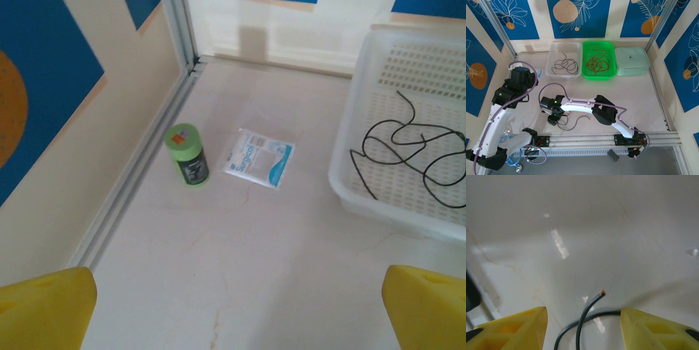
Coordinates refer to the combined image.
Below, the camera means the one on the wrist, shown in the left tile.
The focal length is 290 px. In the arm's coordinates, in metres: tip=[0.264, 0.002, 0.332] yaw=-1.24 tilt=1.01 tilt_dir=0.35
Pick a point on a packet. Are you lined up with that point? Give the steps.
Packet: at (259, 157)
Where the gripper would land if lowered straight down: (247, 335)
Error right in the picture: about 0.027 m
Error up in the picture: about 0.266 m
Picture right, in the arm's axes = (cos(yaw), sin(yaw)) = (cos(-1.24), sin(-1.24)) = (0.325, -0.946)
Picture up, in the arm's axes = (-sin(yaw), cos(yaw)) = (0.946, 0.325)
Move = error right * picture right + error up * picture up = 0.027 * (0.325, -0.946) + 0.266 * (0.946, 0.325) = (0.260, 0.061) m
Target = tip + move = (0.264, 0.002) + (0.260, 0.061) = (0.524, 0.063) m
Distance to move = sqrt(0.260^2 + 0.061^2) = 0.267 m
Lined up (within 0.02 m)? 0.267 >= 0.02, so no
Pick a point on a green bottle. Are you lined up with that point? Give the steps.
Green bottle: at (188, 155)
Where the gripper would land if lowered straight down: (247, 335)
Error right in the picture: about -0.075 m
Error up in the picture: about 0.215 m
Picture right, in the arm's axes = (cos(yaw), sin(yaw)) = (cos(-1.24), sin(-1.24)) = (0.325, -0.946)
Picture up, in the arm's axes = (-sin(yaw), cos(yaw)) = (0.946, 0.325)
Move = error right * picture right + error up * picture up = -0.075 * (0.325, -0.946) + 0.215 * (0.946, 0.325) = (0.179, 0.141) m
Target = tip + move = (0.264, 0.002) + (0.179, 0.141) = (0.443, 0.143) m
Distance to move = sqrt(0.179^2 + 0.141^2) = 0.228 m
Lined up (within 0.02 m)? 0.228 >= 0.02, so no
